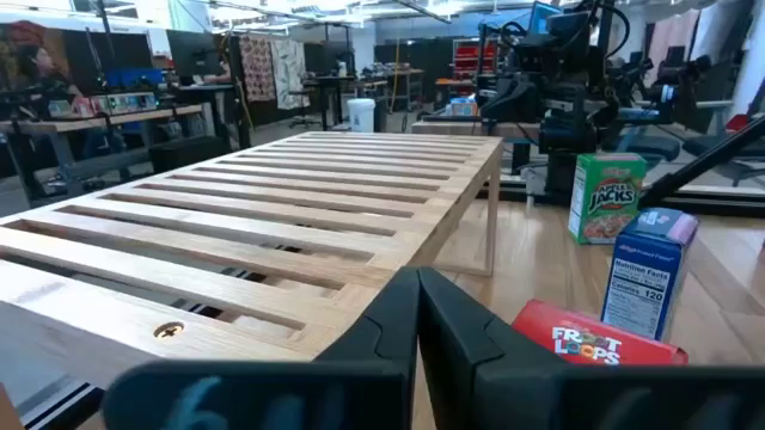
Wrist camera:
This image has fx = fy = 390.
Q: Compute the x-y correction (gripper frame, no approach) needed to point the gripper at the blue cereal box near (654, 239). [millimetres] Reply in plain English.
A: To line the gripper up with the blue cereal box near (654, 239) in its own frame, it should move 185 millimeters to the right and 55 millimeters down.
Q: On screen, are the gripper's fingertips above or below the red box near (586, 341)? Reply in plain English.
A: In the picture, the gripper's fingertips are above the red box near (586, 341).
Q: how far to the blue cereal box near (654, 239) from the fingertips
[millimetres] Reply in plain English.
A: The gap between the jaw tips and the blue cereal box near (654, 239) is about 252 millimeters.
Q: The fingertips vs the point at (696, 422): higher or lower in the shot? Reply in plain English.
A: In the shot, the fingertips appear higher than the point at (696, 422).
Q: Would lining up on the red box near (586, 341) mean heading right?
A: Yes.
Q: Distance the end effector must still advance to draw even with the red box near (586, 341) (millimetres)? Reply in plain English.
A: In the pointing direction, the distance still to close between the jaws and the red box near (586, 341) is 50 millimeters.
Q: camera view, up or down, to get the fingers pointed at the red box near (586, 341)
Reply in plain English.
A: Per the wrist feed, pointing the jaws at the red box near (586, 341) needs a move down.
